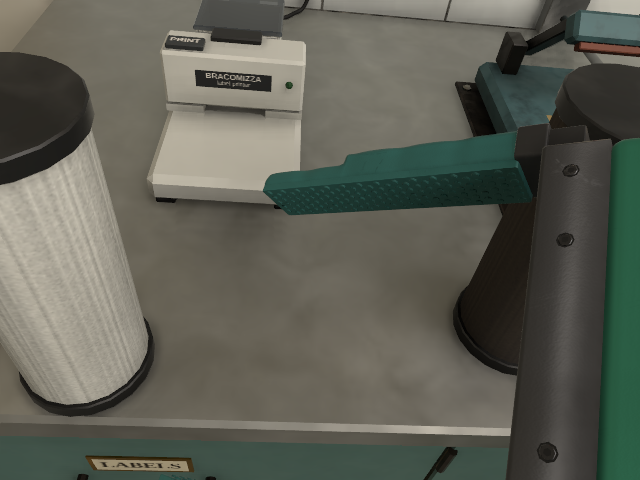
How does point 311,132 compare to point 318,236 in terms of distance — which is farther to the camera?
point 311,132

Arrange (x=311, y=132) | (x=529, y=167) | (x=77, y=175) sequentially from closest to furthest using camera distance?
1. (x=529, y=167)
2. (x=77, y=175)
3. (x=311, y=132)

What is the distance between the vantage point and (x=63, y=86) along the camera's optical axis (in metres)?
0.234

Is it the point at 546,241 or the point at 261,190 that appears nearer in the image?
the point at 546,241

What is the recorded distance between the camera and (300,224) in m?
0.489

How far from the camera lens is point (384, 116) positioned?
2.063ft

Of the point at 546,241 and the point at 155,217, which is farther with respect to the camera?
the point at 155,217

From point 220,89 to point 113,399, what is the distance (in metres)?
0.313

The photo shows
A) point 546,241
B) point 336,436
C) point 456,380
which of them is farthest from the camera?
point 456,380

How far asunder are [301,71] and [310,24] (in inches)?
12.60

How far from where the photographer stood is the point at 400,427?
1.192 ft

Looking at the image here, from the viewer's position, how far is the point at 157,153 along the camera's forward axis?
1.609 ft

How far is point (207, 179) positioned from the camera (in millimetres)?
470

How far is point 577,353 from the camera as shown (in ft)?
0.433

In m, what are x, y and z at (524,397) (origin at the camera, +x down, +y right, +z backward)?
(0.041, 0.053, -0.134)

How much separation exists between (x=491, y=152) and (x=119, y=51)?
2.043 feet

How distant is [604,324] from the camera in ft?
0.436

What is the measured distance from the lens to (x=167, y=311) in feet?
1.343

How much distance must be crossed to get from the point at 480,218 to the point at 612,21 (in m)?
0.241

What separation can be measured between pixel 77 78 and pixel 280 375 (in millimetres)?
240

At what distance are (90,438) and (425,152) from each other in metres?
0.340

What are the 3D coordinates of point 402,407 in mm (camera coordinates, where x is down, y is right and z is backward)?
(121, 60, -373)

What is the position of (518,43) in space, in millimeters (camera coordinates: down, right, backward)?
(-237, 239, -619)
